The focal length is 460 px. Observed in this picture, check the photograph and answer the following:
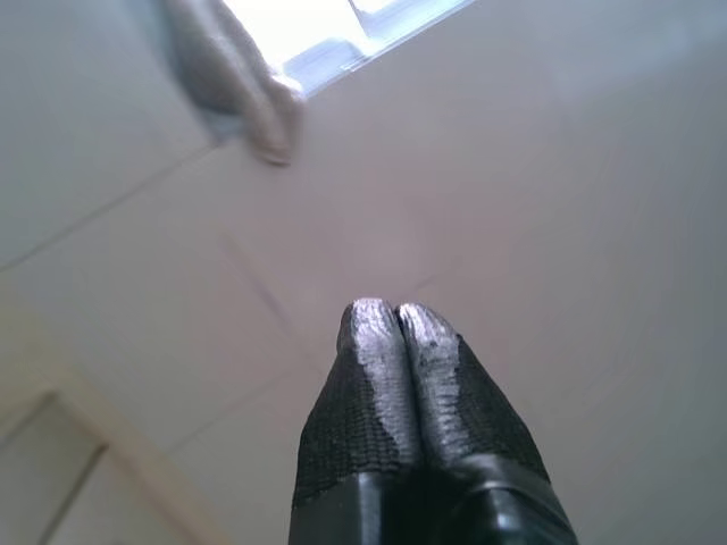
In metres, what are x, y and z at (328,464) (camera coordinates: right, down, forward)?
(-0.005, 0.024, 0.058)

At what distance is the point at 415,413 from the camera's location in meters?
0.063

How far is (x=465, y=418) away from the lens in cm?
6.0

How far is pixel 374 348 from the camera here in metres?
0.071

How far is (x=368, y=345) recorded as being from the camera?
7.2cm

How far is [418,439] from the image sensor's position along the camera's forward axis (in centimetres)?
6.0

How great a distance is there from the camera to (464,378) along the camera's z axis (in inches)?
2.56

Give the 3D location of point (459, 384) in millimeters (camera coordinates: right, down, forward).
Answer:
(13, 16, 64)

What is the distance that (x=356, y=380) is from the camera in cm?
6.5

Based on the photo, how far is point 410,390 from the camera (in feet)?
0.215

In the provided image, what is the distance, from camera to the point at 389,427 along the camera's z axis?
59 mm

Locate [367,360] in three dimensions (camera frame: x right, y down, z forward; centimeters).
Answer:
(0.0, 1.3, 6.8)
